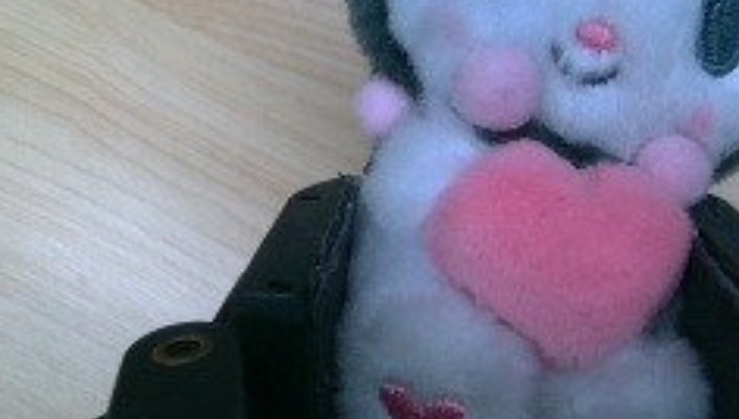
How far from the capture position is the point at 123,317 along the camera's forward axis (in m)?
0.197

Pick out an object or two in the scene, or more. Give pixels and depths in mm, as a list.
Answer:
- plush toy (568, 148): 74 mm

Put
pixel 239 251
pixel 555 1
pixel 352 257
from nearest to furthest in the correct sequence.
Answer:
pixel 555 1 < pixel 352 257 < pixel 239 251

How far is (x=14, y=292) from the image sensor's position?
7.96 inches

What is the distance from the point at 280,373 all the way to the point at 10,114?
0.164 meters

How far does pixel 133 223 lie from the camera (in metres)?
0.198

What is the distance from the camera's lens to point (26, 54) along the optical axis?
20.4 centimetres

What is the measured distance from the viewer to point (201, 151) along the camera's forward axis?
19.6 cm

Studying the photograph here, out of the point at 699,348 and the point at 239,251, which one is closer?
the point at 699,348

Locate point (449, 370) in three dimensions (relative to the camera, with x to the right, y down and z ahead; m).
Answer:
(0.009, 0.017, 0.073)

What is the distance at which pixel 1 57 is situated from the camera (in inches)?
8.09

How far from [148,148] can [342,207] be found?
0.388 feet

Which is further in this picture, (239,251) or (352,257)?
(239,251)

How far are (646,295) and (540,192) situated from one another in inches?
0.66

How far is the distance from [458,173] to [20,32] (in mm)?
175

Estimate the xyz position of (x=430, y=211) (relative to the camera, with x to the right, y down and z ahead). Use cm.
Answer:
(0.7, 0.0, 7.7)

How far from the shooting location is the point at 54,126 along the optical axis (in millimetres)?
202

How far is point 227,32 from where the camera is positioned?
196 millimetres
